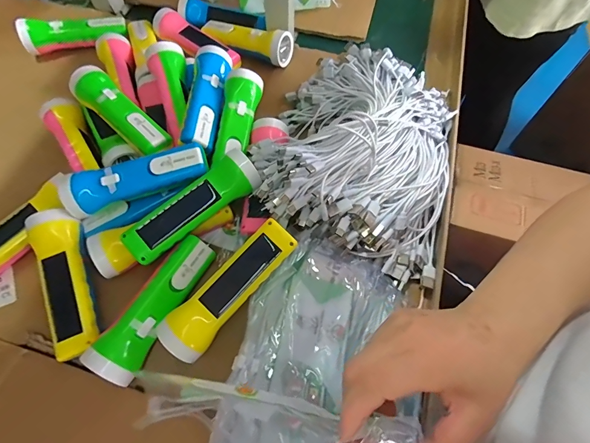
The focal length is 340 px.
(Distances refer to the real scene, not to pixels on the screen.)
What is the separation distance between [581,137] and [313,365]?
1448mm

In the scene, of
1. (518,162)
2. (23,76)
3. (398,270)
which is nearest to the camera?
(398,270)

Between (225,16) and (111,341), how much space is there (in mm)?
557

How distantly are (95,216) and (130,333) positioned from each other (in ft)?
0.541

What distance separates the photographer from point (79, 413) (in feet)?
1.471

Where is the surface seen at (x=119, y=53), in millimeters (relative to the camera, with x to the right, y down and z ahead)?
(-276, -263, 535)

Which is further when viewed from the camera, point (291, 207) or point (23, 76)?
point (23, 76)

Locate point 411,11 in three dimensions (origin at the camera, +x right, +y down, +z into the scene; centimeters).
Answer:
(23.5, -42.1, 68.4)

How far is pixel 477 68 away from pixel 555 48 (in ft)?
0.561

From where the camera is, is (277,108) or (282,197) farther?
(277,108)

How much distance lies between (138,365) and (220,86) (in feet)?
1.181

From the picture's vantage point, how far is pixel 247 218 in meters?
0.412

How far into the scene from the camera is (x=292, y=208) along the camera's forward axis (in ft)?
1.208

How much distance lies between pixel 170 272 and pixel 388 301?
25.3cm

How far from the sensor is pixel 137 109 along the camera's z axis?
0.452 metres

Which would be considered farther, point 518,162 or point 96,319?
point 518,162

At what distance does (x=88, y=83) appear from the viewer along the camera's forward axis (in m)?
0.453

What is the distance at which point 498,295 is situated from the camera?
263 mm

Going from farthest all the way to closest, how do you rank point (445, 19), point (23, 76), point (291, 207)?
point (445, 19), point (23, 76), point (291, 207)

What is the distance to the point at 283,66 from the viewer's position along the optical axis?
22.49 inches

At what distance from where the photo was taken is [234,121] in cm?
44.8

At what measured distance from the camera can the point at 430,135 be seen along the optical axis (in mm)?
455

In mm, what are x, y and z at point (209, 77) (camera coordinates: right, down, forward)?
(-117, -196, 464)
